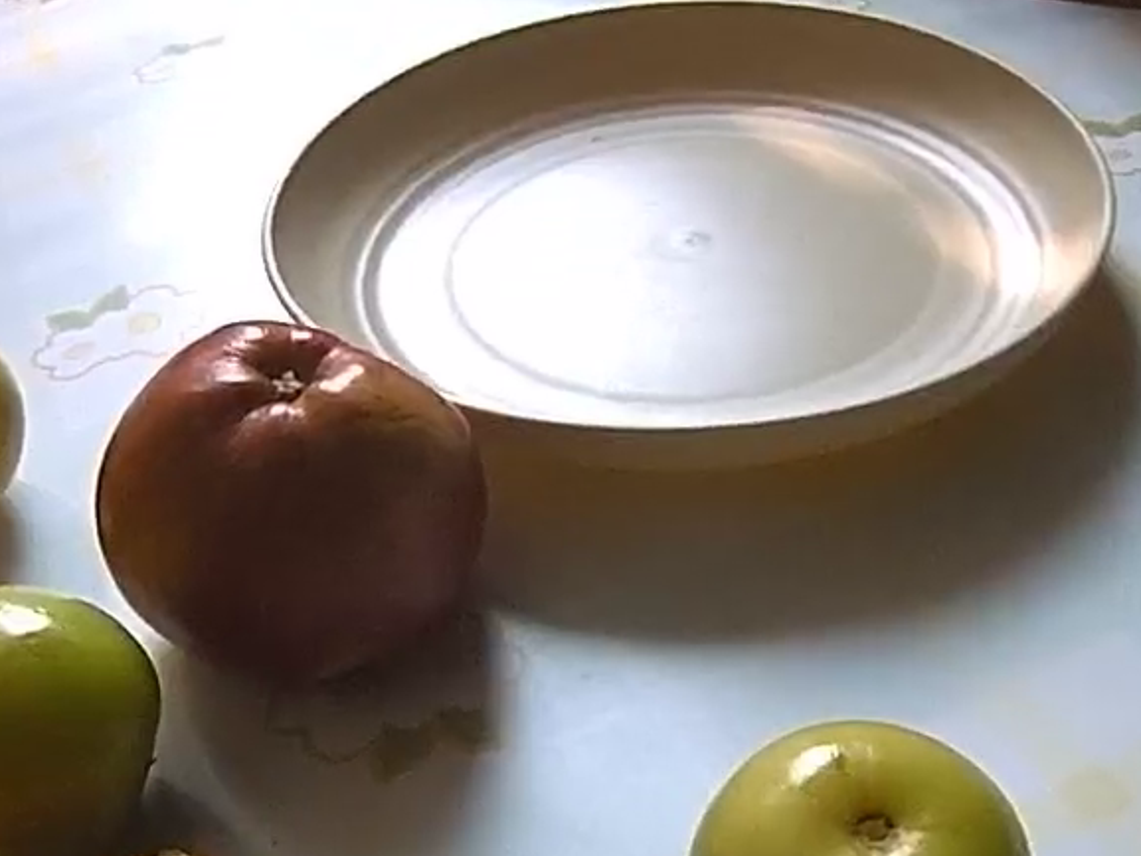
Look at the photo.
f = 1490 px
After rotating the image 180 degrees, does the red apple near (293, 497) appear to the left of the green apple near (865, 835)? -> no
If the arm carries something sideways from the red apple near (293, 497) to the green apple near (865, 835), which direction does it move across the picture, right or left? -> right
If the screen darkens row by row starting at the bottom, which of the green apple near (865, 835) or the red apple near (293, 497) goes dark first? -> the green apple
